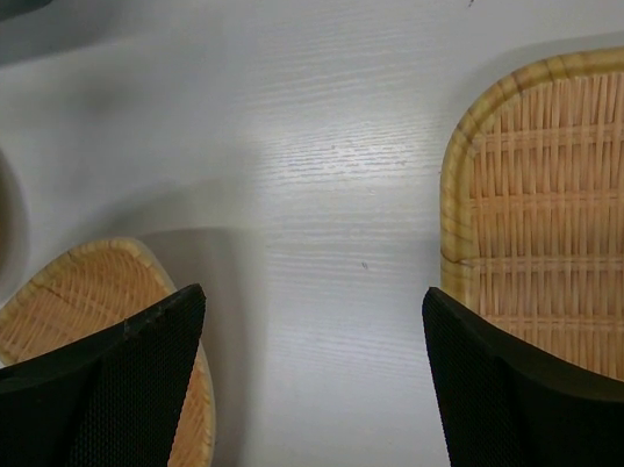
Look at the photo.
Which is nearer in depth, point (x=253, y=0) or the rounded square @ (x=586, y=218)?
Pretty sure it's the rounded square @ (x=586, y=218).
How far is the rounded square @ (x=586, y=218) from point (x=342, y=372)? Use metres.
Best guess: 0.171 metres.
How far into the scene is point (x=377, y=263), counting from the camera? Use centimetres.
Maybe 27.6 centimetres.
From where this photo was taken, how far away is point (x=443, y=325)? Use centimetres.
That's 12.1 centimetres.
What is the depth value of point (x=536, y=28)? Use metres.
0.223 metres, roughly.
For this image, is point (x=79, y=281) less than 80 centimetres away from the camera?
Yes.
